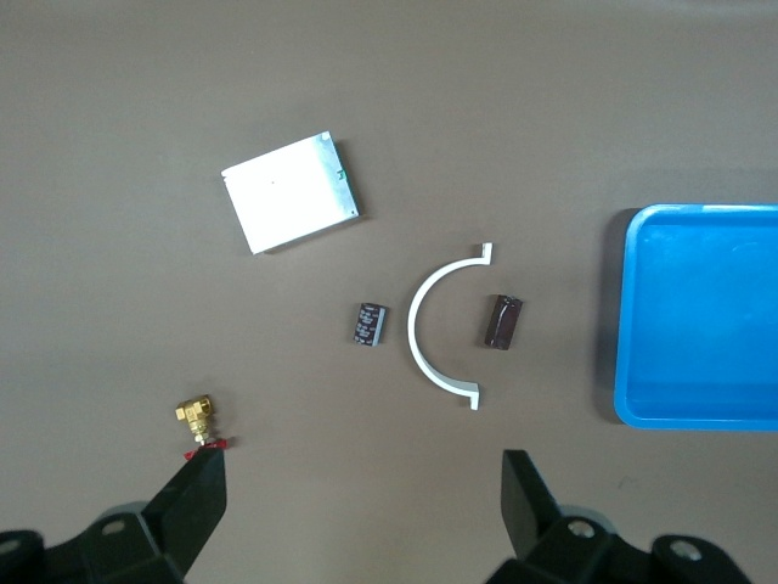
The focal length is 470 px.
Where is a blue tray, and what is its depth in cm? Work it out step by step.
Location: (698, 325)
Opposite edges: (696, 205), (696, 428)
Size in pixels = 428 - 205 = 223 px
Physical size ≈ 26.1 cm
Distance = focal length × physical size / size in pixels = 470 × 26.1 / 223 = 55.0 cm
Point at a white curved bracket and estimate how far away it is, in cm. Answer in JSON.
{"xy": [463, 388], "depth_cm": 56.8}
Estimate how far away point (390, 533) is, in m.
0.618
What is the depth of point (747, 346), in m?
0.569
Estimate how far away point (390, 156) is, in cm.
55.7
